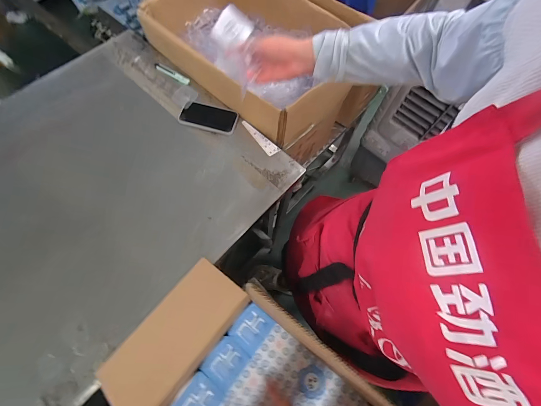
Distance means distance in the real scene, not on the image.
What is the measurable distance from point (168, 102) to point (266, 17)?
50.7 centimetres

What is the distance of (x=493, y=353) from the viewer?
174 millimetres

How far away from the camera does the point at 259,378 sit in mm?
562

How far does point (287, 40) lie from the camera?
44.0cm

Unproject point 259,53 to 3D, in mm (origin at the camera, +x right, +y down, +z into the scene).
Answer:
(-18, -253, 451)

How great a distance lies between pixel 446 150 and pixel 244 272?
3.846 ft

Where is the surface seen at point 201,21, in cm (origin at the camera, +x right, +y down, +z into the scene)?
(-22.6, -59.2, 86.6)

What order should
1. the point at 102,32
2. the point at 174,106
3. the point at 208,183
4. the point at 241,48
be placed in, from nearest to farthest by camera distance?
the point at 241,48 → the point at 208,183 → the point at 174,106 → the point at 102,32

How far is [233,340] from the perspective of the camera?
23.24 inches

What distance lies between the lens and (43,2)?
6.051ft

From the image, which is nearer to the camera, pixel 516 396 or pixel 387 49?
pixel 516 396

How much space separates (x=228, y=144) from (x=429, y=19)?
45.9 cm

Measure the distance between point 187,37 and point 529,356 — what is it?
1.02 m

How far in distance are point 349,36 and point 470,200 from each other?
0.34 meters

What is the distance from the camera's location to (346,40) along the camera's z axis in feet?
1.35

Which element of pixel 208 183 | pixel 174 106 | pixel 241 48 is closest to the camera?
pixel 241 48

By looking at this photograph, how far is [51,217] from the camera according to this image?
612 mm

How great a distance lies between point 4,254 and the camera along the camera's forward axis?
550 mm

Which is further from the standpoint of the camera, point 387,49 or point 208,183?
point 208,183

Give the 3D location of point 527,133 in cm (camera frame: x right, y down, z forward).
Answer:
(16.6, -4.5, 17.2)

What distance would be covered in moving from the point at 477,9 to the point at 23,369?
883 mm

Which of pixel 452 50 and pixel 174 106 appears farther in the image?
pixel 174 106

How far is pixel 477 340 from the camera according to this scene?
0.18m
